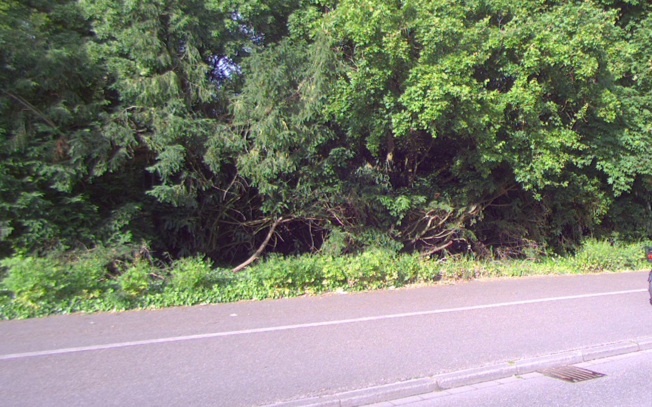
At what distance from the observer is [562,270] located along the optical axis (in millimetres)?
10714

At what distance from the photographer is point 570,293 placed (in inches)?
323

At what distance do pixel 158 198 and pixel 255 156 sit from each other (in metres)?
2.90

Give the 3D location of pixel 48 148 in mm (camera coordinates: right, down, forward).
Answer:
(-4405, -855, 8679)

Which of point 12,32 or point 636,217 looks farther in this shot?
point 636,217

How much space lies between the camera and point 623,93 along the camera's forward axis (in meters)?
12.0

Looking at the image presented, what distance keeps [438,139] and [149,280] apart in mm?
8362

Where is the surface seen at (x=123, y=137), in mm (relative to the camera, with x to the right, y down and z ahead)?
(-3516, -1122, 9351)

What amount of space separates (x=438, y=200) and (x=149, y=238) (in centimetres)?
629

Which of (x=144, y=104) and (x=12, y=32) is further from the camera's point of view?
(x=144, y=104)

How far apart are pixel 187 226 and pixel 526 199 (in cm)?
952

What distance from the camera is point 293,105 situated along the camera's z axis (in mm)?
8780

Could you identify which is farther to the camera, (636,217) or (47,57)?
(636,217)

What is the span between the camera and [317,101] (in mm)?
10488

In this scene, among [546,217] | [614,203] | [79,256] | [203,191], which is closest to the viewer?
[79,256]

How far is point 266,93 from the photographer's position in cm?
880

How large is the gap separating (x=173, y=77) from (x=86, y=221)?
9.32ft

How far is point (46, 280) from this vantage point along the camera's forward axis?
759 centimetres

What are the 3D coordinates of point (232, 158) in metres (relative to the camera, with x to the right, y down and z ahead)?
(-1.74, -0.82, 9.78)

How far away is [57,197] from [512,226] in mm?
10358

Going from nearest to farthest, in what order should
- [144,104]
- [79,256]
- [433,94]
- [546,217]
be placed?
[79,256] < [433,94] < [144,104] < [546,217]

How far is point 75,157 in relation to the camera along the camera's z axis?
28.2ft

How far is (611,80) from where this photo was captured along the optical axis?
11.4m
